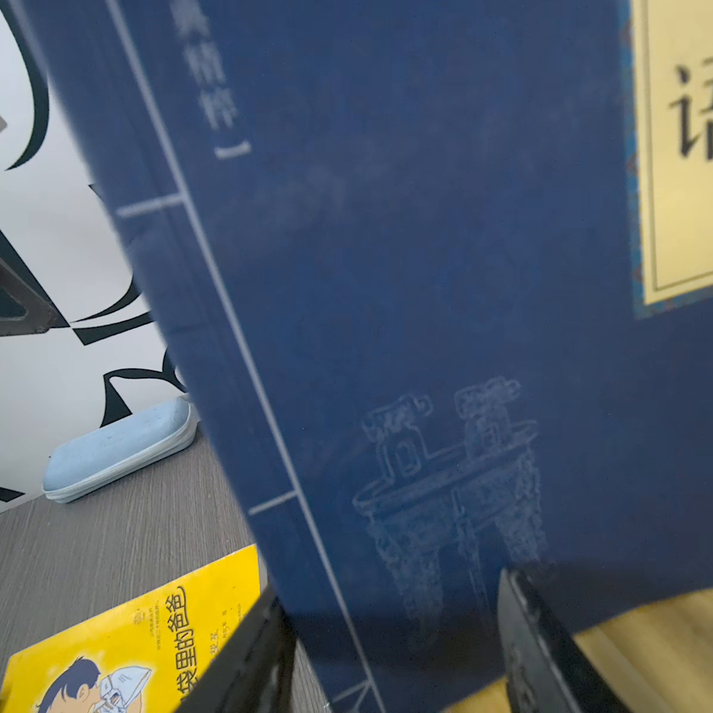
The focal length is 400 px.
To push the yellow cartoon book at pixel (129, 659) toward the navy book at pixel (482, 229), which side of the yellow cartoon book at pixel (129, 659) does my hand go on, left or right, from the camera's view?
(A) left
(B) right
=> (A)
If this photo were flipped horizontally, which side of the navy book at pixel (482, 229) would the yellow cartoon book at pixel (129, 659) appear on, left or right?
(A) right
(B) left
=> (A)
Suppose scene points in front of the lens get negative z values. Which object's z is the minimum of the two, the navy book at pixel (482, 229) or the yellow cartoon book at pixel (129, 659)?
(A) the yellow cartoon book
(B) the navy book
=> (A)
